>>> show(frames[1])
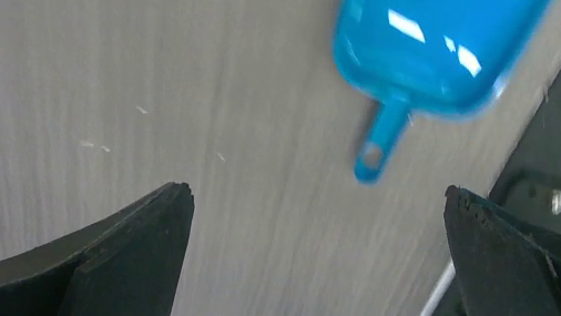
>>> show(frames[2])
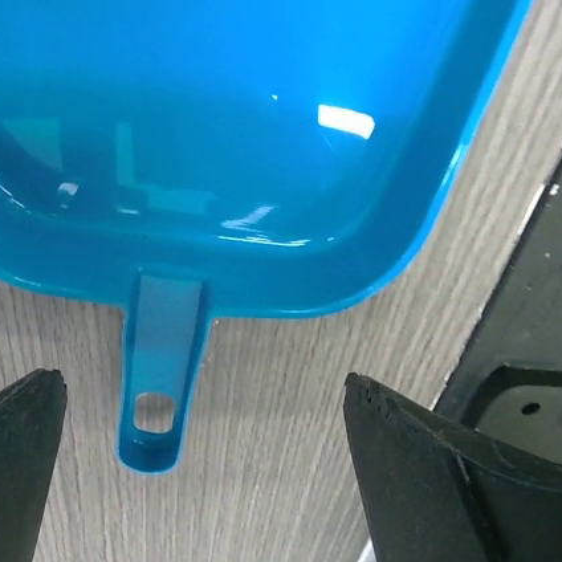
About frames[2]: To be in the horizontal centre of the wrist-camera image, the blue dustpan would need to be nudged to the right.
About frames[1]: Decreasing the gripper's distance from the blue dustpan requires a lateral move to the right.
